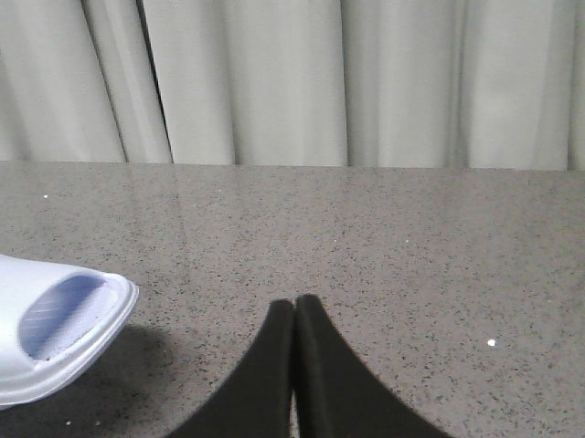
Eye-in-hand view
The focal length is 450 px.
What distance separates the spot at (567, 305) from the camera?
[1] 36.0 cm [2] 23.5 cm [3] 55.2 cm [4] 15.3 cm
[1]
the depth at the spot at (206, 269)?
[1] 203.5 cm [2] 42.6 cm [3] 93.1 cm [4] 444.7 cm
[2]
What's the z-distance of the spot at (66, 58) from the camera?
[1] 62.2 cm [2] 33.2 cm
[1]
The spot at (286, 246) vs the spot at (31, 380): is the first one farther from the camera?
[1] No [2] Yes
[2]
How far off is the spot at (350, 367) from whoever took this picture?
[1] 8.0 cm [2] 0.9 cm [3] 1.8 cm [4] 3.8 cm
[1]
What's the z-distance of the spot at (343, 22) from the camera?
[1] 55.8 cm [2] 30.9 cm
[1]
